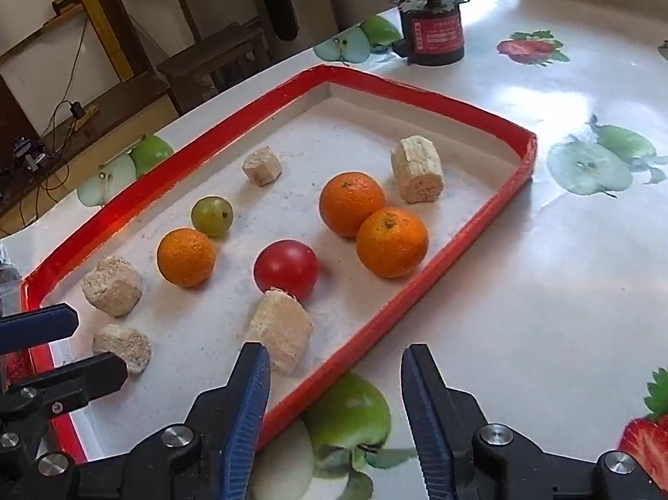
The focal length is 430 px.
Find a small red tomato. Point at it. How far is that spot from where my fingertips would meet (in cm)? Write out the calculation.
Where the fingertips would meet: pixel (335, 362), depth ≈ 12.9 cm
Small red tomato: pixel (288, 263), depth ≈ 20.8 cm
Forward = object depth - fingertip depth = 20.8 - 12.9 = 7.9 cm
Right of the fingertips ≈ -2.3 cm
Down from the fingertips ≈ -2.7 cm
Total distance = √(forward² + right² + down²) = √(7.9² + (-2.3)² + (-2.7)²) = 8.7 cm
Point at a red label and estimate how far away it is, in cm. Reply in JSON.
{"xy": [434, 34], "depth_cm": 34.2}
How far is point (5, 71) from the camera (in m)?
1.440
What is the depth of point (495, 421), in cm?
16.0
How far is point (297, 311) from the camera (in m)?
0.193
